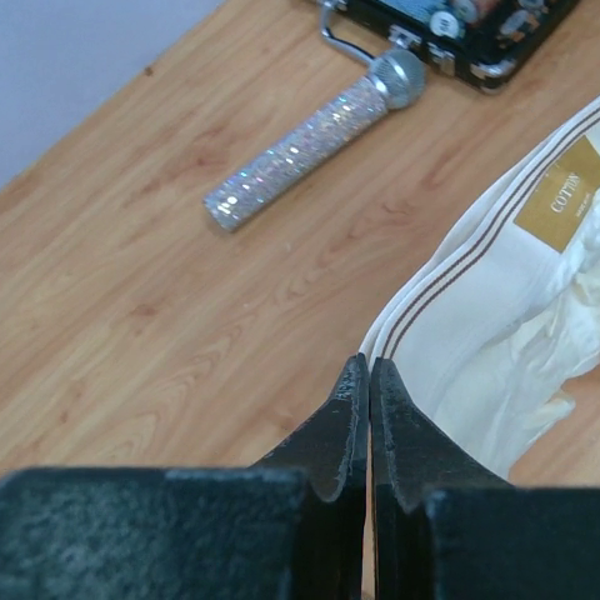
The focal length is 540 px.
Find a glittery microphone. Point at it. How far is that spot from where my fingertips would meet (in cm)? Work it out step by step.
Where the fingertips would meet: pixel (370, 368), depth ≈ 14.9 cm
Glittery microphone: pixel (390, 88), depth ≈ 47.7 cm
Ahead = object depth - fingertip depth = 47.7 - 14.9 = 32.8 cm
Right of the fingertips ≈ 1.4 cm
Down from the fingertips ≈ -20.9 cm
Straight-line distance = √(ahead² + right² + down²) = √(32.8² + 1.4² + (-20.9)²) = 38.9 cm
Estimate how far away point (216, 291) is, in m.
0.487
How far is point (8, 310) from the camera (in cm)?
52.1
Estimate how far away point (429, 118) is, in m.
0.508
